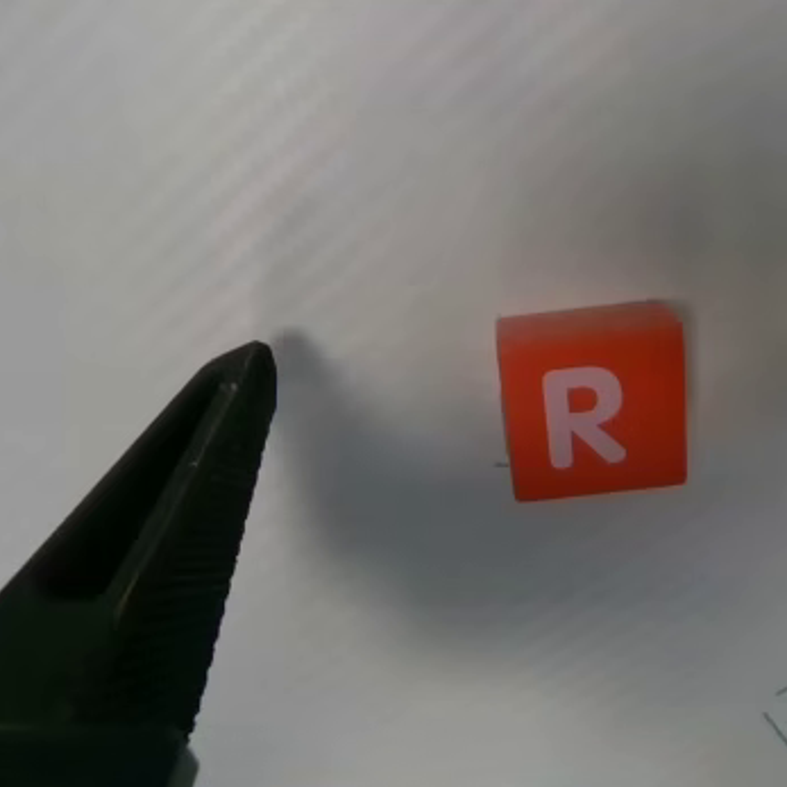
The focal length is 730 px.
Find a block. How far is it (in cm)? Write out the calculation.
Location: (595, 359)
Endpoints: (503, 410), (686, 390)
Apparent size = √((686 - 503)² + (410 - 390)²) = 184 px
Actual size ≈ 2.9 cm
Depth = focal length · actual size / apparent size = 730 · 2.9 / 184 = 11.5 cm
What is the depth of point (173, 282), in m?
0.126
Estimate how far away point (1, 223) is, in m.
0.122
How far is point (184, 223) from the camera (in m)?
0.122
